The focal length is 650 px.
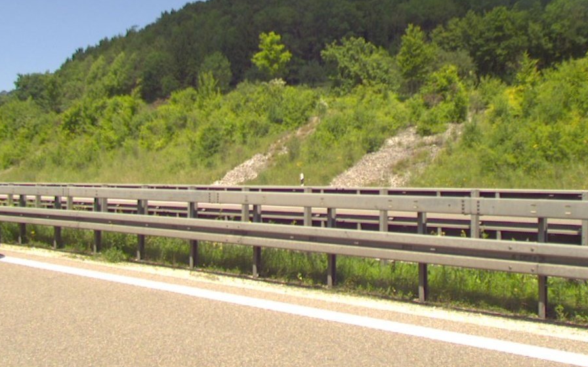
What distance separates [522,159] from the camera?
3057cm

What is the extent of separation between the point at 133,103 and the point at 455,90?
3075cm

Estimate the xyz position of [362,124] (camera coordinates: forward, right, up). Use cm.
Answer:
(4177, 433, 368)

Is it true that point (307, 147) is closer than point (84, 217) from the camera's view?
No

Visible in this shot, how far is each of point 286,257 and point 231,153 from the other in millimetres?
36535

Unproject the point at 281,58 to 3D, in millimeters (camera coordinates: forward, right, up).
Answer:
(53834, -1053, 10039)

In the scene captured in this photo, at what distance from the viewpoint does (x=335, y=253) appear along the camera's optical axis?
794 cm

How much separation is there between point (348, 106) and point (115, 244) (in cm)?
3853

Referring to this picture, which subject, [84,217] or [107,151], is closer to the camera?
[84,217]

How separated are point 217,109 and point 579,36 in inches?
1960

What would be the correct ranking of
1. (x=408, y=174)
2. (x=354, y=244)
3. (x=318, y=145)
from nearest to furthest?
1. (x=354, y=244)
2. (x=408, y=174)
3. (x=318, y=145)

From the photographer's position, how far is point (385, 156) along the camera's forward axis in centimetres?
3775

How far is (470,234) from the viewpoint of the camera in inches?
316

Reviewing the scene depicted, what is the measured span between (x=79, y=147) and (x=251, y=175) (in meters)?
25.4

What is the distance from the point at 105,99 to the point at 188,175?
26330 millimetres

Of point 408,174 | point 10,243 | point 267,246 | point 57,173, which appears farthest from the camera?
point 57,173

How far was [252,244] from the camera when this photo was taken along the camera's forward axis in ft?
28.8

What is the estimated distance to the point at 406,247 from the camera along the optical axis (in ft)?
24.3

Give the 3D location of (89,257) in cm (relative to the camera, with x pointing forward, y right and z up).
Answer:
(1133, -358, -126)

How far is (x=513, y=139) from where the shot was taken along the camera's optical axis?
105 ft

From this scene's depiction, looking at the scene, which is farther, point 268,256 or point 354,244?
point 268,256

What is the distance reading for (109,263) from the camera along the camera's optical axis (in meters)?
10.6

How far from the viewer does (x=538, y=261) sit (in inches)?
253
